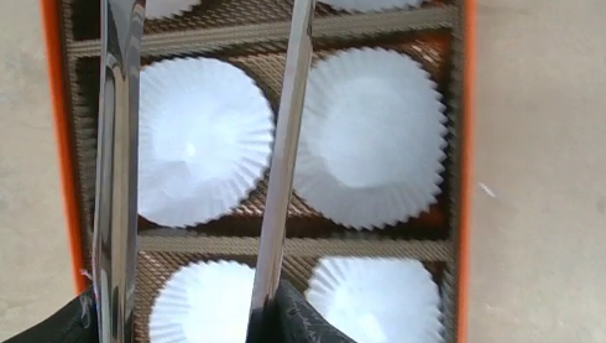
What's the depth of the spot at pixel x=453, y=227 in this frame?
(A) 9.8 in (B) 22.2 in (C) 14.8 in
(A)

What's the depth of the spot at pixel x=386, y=57 in this frame?
(A) 22.5 in (B) 10.4 in (C) 15.3 in
(B)

What's the depth of the spot at pixel x=24, y=219 in this frame?
(A) 18.7 in (B) 13.2 in
(B)

